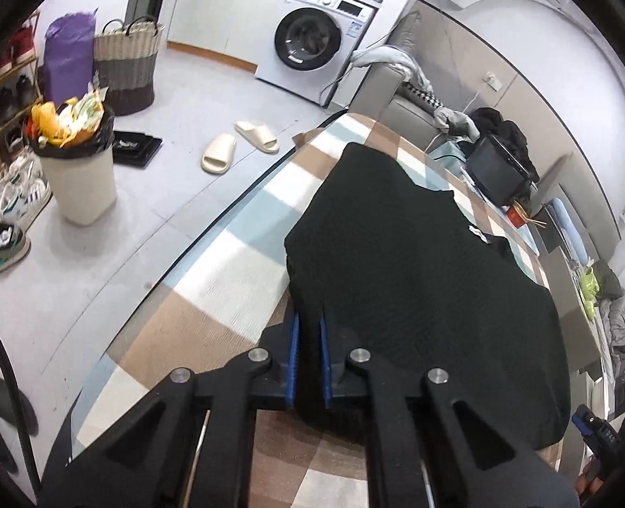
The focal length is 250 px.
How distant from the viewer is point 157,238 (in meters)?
0.751

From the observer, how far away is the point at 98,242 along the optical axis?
2.091ft

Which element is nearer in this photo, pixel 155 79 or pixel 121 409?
pixel 121 409

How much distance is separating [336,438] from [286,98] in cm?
216.3

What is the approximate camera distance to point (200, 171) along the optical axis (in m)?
0.992

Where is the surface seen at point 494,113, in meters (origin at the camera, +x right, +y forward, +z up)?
(1.668, 1.597, 1.247)

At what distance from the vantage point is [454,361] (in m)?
0.192

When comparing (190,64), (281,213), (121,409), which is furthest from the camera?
(190,64)

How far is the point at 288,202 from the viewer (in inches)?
11.04

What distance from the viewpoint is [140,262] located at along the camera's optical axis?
68.0cm

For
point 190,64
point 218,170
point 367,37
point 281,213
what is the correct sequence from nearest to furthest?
point 281,213 → point 218,170 → point 367,37 → point 190,64

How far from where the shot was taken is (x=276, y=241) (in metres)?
0.243

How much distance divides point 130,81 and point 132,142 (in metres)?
0.431

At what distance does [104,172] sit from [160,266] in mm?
370

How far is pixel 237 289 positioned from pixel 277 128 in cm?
149.5

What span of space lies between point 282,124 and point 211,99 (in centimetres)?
53.7

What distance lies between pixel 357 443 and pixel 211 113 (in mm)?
1649

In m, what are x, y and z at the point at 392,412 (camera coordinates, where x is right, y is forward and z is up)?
(0.021, 0.054, -0.041)

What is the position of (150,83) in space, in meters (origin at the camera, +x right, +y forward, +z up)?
(-0.954, 1.010, 0.988)

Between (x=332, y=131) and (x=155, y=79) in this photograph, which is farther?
(x=155, y=79)

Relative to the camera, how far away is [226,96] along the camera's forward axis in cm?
148.7

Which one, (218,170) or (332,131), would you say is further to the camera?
(218,170)

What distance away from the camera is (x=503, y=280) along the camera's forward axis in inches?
11.96
